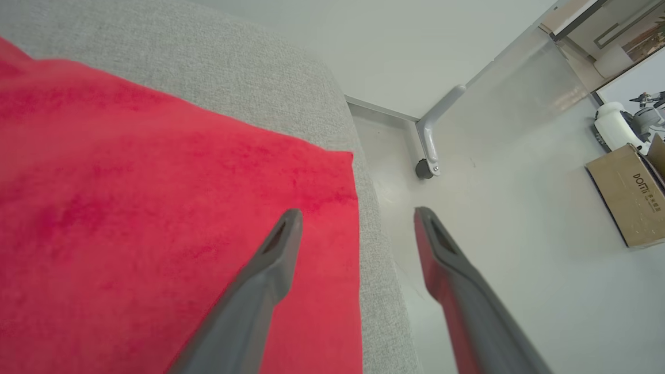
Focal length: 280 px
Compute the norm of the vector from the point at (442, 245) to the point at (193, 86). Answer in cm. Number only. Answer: 22.7
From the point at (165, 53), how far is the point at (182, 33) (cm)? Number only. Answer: 3.7
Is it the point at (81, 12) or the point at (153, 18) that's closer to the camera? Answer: point at (81, 12)
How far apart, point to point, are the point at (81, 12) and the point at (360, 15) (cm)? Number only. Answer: 53.5
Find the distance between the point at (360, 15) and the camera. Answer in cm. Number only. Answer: 62.1
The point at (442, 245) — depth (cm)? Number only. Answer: 8.7
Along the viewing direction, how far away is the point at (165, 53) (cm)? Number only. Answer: 23.4
